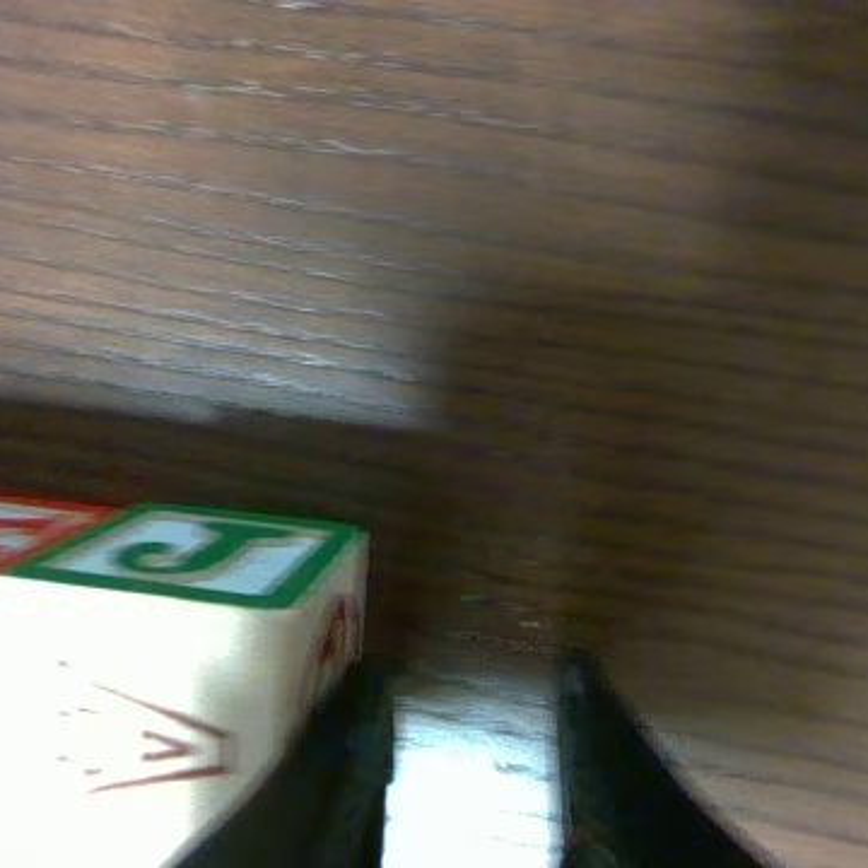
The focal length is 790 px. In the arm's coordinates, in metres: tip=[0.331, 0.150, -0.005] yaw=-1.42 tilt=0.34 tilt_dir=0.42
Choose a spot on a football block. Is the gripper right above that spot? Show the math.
Football block: pixel (13, 678)
Going straight down, the gripper lands at: (456, 699)
Error right in the picture ≈ -0.042 m
Error up in the picture ≈ 0.011 m
Picture right, in the arm's axes = (cos(yaw), sin(yaw)) = (cos(-1.42), sin(-1.42)) = (0.150, -0.989)
Picture up, in the arm's axes = (-sin(yaw), cos(yaw)) = (0.989, 0.150)
Move = error right * picture right + error up * picture up = -0.042 * (0.150, -0.989) + 0.011 * (0.989, 0.150) = (0.005, 0.043) m
New position = tip + move = (0.331, 0.150) + (0.005, 0.043) = (0.336, 0.193) m
Distance to move = sqrt(0.005^2 + 0.043^2) = 0.043 m
Lined up (within 0.02 m)? 0.043 >= 0.02, so no
